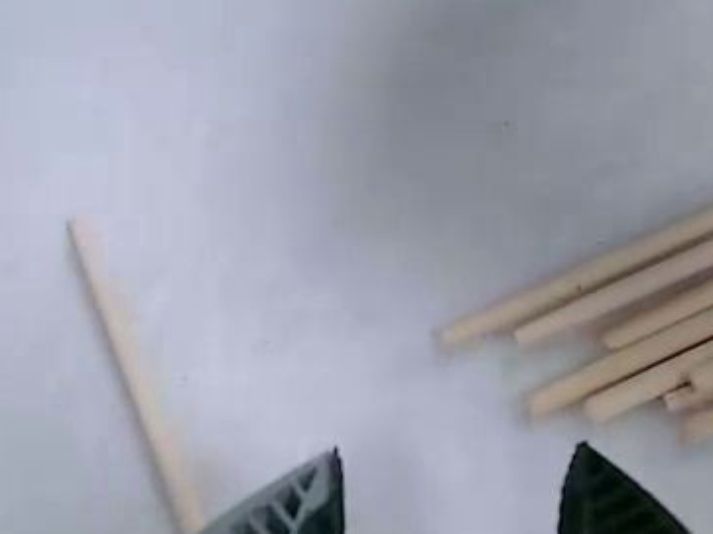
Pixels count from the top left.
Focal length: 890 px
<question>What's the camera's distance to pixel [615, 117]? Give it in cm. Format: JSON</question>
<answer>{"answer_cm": 20.9}</answer>
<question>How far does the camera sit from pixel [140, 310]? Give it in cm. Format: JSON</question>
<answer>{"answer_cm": 22.5}</answer>
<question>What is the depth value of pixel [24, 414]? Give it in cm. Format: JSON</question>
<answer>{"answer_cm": 22.2}</answer>
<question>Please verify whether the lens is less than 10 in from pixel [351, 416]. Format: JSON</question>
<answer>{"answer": true}</answer>
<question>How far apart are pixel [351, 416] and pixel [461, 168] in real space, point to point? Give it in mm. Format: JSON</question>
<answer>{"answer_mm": 66}</answer>
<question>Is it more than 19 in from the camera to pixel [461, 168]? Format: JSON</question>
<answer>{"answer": false}</answer>
